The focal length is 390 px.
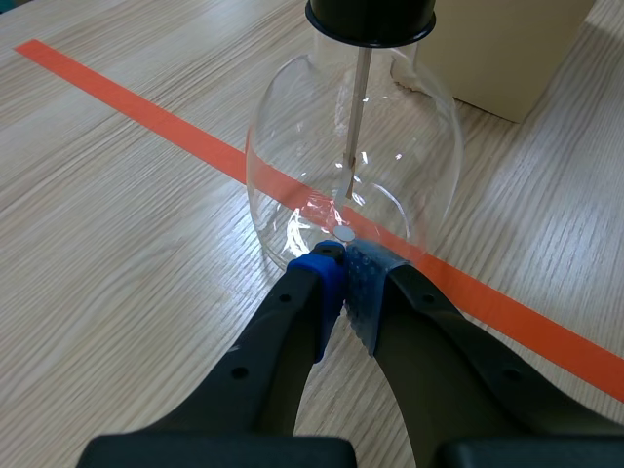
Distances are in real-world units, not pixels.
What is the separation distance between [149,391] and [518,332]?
170 mm

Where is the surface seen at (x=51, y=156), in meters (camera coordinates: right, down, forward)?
(-0.169, -0.055, 0.242)

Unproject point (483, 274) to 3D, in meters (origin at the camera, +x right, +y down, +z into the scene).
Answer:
(0.087, 0.017, 0.198)

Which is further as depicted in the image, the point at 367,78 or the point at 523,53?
the point at 523,53

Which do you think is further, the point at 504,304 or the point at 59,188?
the point at 59,188

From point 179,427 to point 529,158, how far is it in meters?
0.256

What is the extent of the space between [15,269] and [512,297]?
0.255 metres

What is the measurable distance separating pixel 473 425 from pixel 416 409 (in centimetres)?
2.6

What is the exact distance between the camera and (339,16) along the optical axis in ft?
0.347

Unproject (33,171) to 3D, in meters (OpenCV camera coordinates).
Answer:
(-0.175, -0.044, 0.236)

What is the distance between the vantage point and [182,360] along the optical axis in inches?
6.80

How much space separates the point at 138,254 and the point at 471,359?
0.177 m

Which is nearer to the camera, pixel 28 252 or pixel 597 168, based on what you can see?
pixel 28 252

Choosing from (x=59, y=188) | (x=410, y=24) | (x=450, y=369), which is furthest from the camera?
(x=59, y=188)

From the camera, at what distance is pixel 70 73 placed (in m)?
0.291

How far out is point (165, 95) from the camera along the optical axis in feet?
0.906

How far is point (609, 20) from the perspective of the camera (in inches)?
13.35

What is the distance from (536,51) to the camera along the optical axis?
8.85 inches

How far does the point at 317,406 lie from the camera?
6.40 inches

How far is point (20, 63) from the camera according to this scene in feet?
0.977

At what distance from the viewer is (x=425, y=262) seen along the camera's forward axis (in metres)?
0.201

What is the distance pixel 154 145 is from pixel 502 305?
226mm

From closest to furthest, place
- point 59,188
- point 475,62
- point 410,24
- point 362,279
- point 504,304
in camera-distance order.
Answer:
point 410,24 < point 362,279 < point 504,304 < point 59,188 < point 475,62
